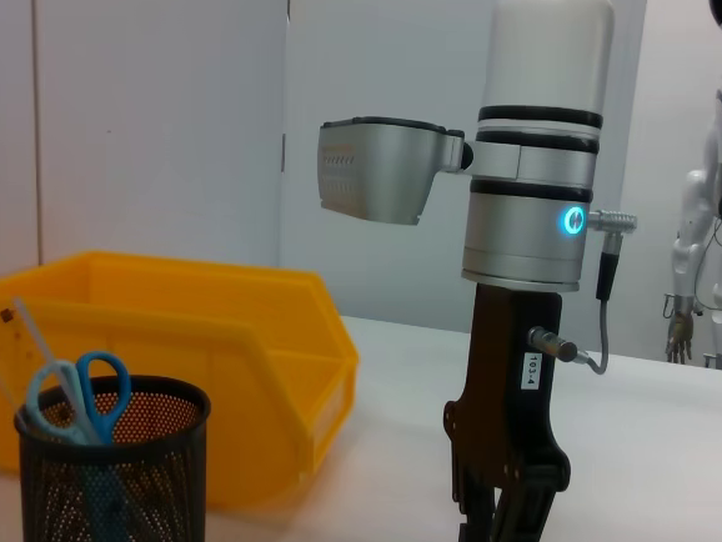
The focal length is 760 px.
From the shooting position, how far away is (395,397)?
0.64m

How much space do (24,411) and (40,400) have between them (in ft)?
0.05

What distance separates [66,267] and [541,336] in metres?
0.36

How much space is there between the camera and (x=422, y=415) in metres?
0.61

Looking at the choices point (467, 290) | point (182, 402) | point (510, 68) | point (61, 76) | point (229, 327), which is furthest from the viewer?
point (467, 290)

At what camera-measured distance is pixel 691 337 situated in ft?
7.49

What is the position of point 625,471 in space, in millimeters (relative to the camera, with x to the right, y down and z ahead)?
(182, 139, 532)

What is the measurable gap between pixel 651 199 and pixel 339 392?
220.4 centimetres

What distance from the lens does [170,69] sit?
0.66m

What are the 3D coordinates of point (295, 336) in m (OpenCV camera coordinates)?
(-0.047, 0.047, 0.547)

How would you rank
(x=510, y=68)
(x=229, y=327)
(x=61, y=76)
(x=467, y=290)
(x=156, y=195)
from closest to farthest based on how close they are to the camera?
1. (x=510, y=68)
2. (x=229, y=327)
3. (x=61, y=76)
4. (x=156, y=195)
5. (x=467, y=290)

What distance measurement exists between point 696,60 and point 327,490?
2.29 meters

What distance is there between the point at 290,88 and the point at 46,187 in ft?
1.34

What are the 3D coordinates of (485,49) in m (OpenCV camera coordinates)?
(0.138, -0.247, 0.849)

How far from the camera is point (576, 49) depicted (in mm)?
306

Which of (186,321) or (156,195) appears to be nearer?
(186,321)

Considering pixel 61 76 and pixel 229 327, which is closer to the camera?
pixel 229 327

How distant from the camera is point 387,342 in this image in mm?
781

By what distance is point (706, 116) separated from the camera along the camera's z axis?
93.89 inches

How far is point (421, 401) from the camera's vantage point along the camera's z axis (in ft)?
2.08

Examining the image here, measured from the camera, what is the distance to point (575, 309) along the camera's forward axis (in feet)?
2.96

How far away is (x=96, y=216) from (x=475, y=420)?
36.7 cm

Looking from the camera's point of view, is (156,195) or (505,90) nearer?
(505,90)
